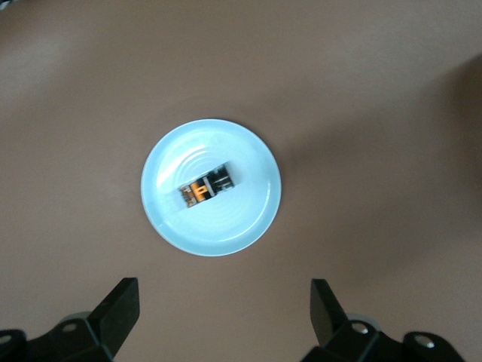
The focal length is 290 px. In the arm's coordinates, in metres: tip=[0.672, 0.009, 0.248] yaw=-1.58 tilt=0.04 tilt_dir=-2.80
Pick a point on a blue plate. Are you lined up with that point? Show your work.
Blue plate: at (241, 227)
Where the gripper would land: (233, 207)
Error right in the image ≈ 0.010 m
Error up in the image ≈ -0.028 m
Image right, in the arm's axes = (cos(yaw), sin(yaw)) = (cos(-1.58), sin(-1.58)) = (-0.009, -1.000)
Image up, in the arm's axes = (-sin(yaw), cos(yaw)) = (1.000, -0.009)
Move = error right × image right + error up × image up = 0.010 × (-0.009, -1.000) + (-0.028) × (1.000, -0.009) = (-0.028, -0.010) m
Target = tip + move = (0.672, 0.009) + (-0.028, -0.010) = (0.644, -0.001) m
Distance to move = √((-0.028)² + (-0.010)²) = 0.030 m
Lined up (within 0.02 m)? 0.030 ≥ 0.02, so no
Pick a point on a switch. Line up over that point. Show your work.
Switch: at (205, 188)
Where the gripper would land: (233, 207)
Error right in the image ≈ -0.035 m
Error up in the image ≈ 0.033 m
Image right, in the arm's axes = (cos(yaw), sin(yaw)) = (cos(-1.58), sin(-1.58)) = (-0.009, -1.000)
Image up, in the arm's axes = (-sin(yaw), cos(yaw)) = (1.000, -0.009)
Move = error right × image right + error up × image up = -0.035 × (-0.009, -1.000) + 0.033 × (1.000, -0.009) = (0.033, 0.035) m
Target = tip + move = (0.672, 0.009) + (0.033, 0.035) = (0.705, 0.044) m
Distance to move = √(0.033² + 0.035²) = 0.048 m
Already lined up (within 0.02 m)? 0.048 ≥ 0.02, so no
